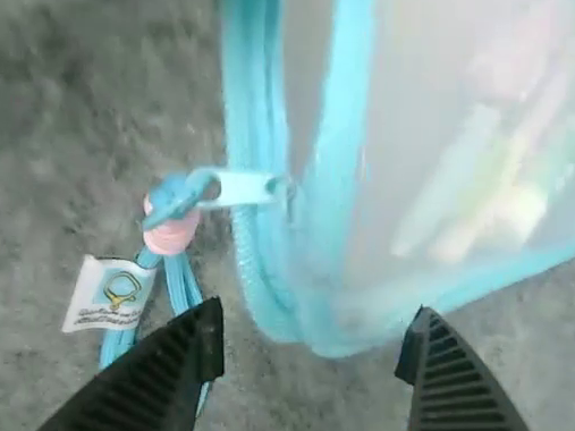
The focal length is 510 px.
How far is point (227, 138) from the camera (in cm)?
19.7
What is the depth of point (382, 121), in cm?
19.4
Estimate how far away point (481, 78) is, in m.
0.210
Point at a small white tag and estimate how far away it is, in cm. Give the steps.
Pixel: (112, 289)
Opposite edges: (100, 328), (122, 260)
Size in pixels = sqrt((122 - 100)**2 + (328 - 260)**2) = 71 px
Actual size ~ 2.6 cm
Depth = focal length * actual size / size in pixels = 510 * 2.6 / 71 = 18.7 cm
